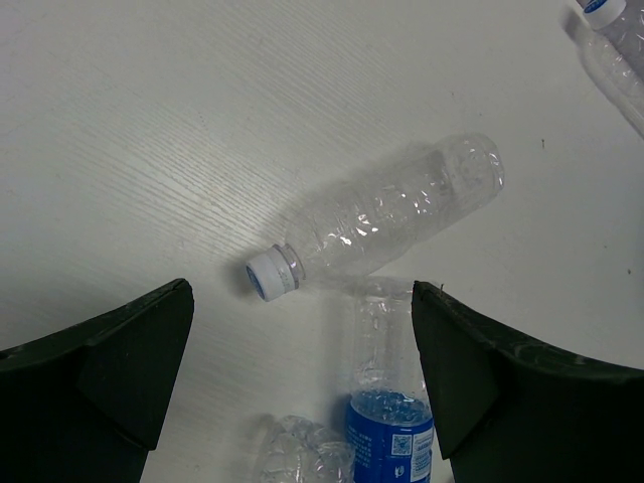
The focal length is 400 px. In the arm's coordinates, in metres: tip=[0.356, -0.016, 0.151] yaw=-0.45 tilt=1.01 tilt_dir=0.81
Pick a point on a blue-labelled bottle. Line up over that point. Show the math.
Blue-labelled bottle: pixel (390, 438)
Spot straight below the gripper: (220, 279)
Offset right in the picture ~ 0.103 m
Offset up in the picture ~ -0.106 m
Picture right, in the arm's axes = (cos(yaw), sin(yaw)) = (cos(-0.45), sin(-0.45)) = (0.900, -0.435)
Picture up, in the arm's axes = (-sin(yaw), cos(yaw)) = (0.435, 0.900)
Move = offset right * picture right + offset up * picture up = 0.103 * (0.900, -0.435) + (-0.106) * (0.435, 0.900) = (0.047, -0.140) m
New position = tip + move = (0.356, -0.016) + (0.047, -0.140) = (0.403, -0.156) m
Length of the move = sqrt(0.047**2 + (-0.140)**2) = 0.148 m
Lined up before moving (within 0.02 m)? 0.148 >= 0.02, so no
